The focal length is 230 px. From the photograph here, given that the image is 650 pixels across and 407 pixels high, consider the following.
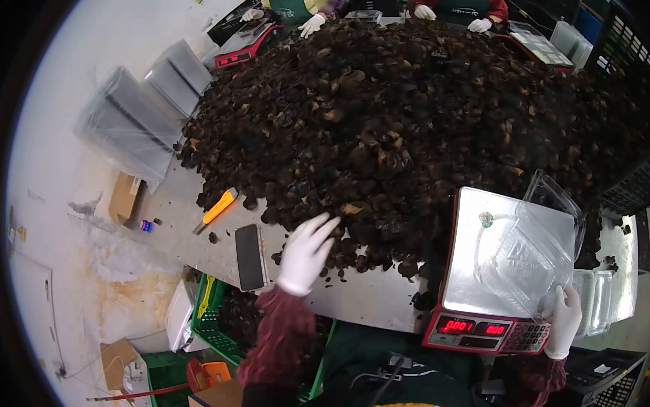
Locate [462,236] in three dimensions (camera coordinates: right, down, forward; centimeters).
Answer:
(23.0, 5.4, 32.6)

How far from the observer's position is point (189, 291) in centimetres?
123.6

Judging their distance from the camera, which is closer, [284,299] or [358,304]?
[284,299]

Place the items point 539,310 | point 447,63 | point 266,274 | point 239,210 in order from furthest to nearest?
point 239,210, point 266,274, point 447,63, point 539,310

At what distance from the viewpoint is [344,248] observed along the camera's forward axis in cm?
46.2

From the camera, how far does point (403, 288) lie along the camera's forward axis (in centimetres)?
42.0

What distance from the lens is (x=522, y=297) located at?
249 millimetres

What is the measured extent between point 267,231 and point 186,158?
1.762 feet

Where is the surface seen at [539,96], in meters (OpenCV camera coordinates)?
(0.491, -0.268, 0.301)

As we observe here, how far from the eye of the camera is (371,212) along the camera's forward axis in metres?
0.448

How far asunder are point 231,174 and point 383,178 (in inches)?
17.24

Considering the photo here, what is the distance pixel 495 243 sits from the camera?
301 mm

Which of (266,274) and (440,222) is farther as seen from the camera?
(266,274)

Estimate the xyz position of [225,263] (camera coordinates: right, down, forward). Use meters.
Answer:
(-0.280, 0.160, 0.565)

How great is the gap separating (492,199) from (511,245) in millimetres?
92

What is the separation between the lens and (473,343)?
29.5cm

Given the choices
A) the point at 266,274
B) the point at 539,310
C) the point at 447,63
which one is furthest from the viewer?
the point at 266,274

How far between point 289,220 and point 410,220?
0.272 metres

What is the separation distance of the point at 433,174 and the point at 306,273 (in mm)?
344

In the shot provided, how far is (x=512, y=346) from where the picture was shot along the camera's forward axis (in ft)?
0.852

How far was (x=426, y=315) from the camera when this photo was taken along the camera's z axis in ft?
1.268

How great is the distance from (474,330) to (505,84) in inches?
21.17

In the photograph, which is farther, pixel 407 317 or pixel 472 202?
pixel 407 317
